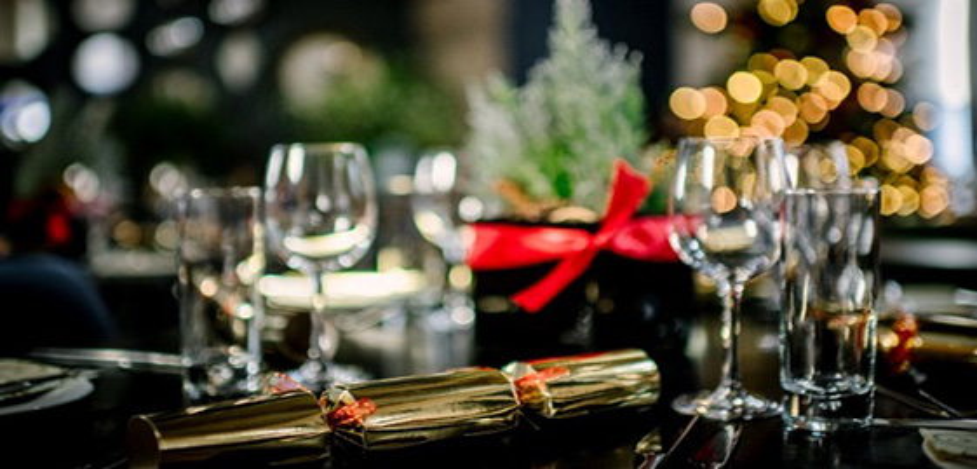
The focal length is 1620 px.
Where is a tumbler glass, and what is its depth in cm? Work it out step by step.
Pixel: (829, 307)
Opposite edges: (826, 431), (835, 189)
Size in pixels = √((835 - 826)² + (431 - 189)²) = 242 px
Actual size ≈ 15.5 cm
Distance from the camera = focal length · actual size / size in pixels = 1620 · 15.5 / 242 = 103.8 cm
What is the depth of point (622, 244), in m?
1.356
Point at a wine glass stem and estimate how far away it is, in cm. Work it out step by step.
Pixel: (732, 333)
Opposite edges: (730, 389), (732, 279)
Size in pixels = √((732 - 730)² + (389 - 279)²) = 110 px
Actual size ≈ 7.7 cm
Distance from the camera = focal length · actual size / size in pixels = 1620 · 7.7 / 110 = 113.4 cm
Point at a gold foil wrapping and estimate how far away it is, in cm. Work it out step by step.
Pixel: (396, 412)
Opposite edges: (129, 443), (657, 375)
Size in pixels = √((657 - 129)² + (443 - 375)²) = 532 px
Actual size ≈ 32.2 cm
Distance from the camera = focal length · actual size / size in pixels = 1620 · 32.2 / 532 = 98.1 cm
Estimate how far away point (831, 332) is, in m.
1.037
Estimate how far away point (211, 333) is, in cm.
123.7
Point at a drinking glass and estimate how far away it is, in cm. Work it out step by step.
Pixel: (728, 246)
Opposite edges: (725, 417), (732, 138)
Size in pixels = √((732 - 725)² + (417 - 138)²) = 279 px
Actual size ≈ 19.4 cm
Distance from the camera = focal length · actual size / size in pixels = 1620 · 19.4 / 279 = 112.6 cm
